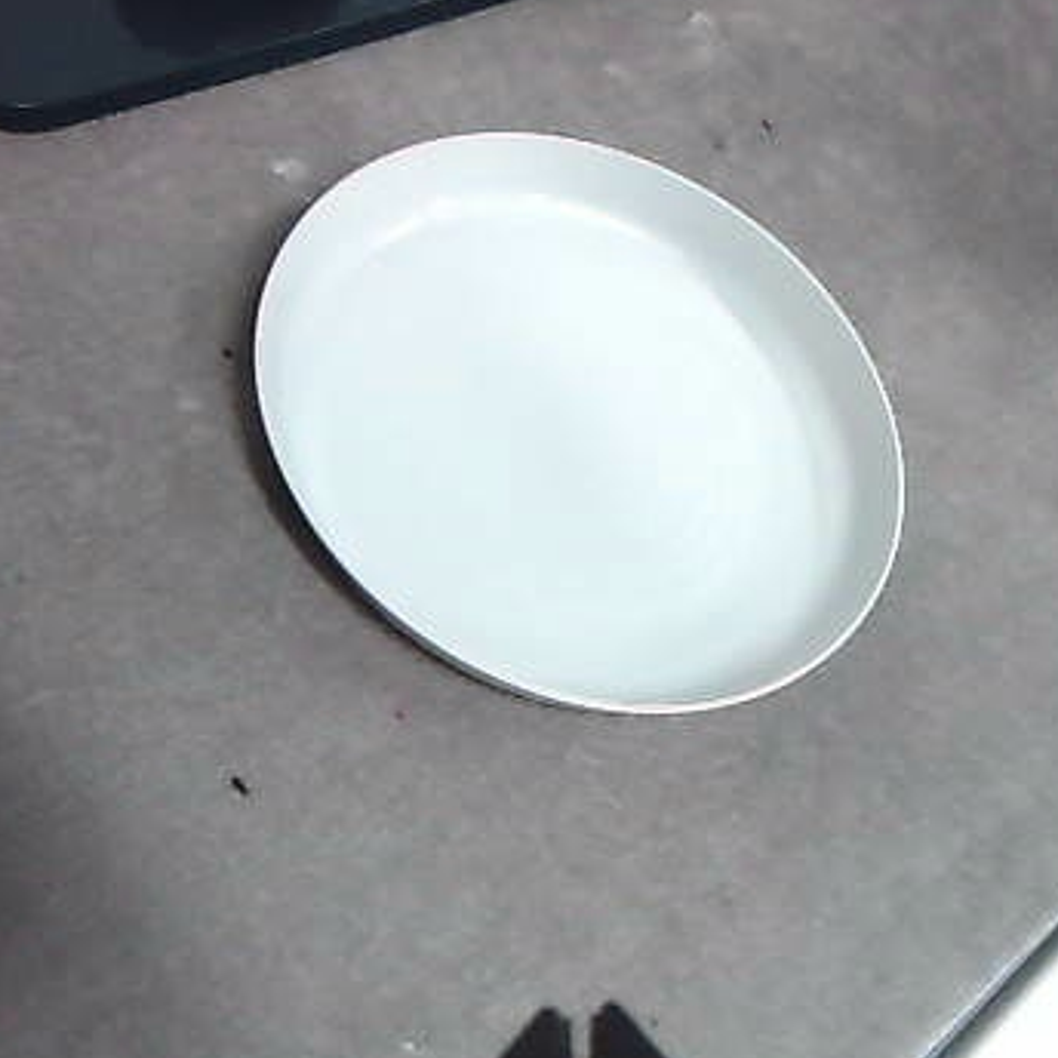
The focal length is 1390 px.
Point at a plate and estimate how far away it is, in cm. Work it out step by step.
Location: (579, 419)
Endpoints: (301, 219), (853, 632)
Size in the image = √((853 − 301)² + (632 − 219)²) = 689 px
Physical size ≈ 18.8 cm
Depth = focal length × physical size / size in the image = 1390 × 18.8 / 689 = 37.9 cm
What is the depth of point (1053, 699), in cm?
42.0
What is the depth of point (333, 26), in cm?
42.2
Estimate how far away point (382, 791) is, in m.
0.34
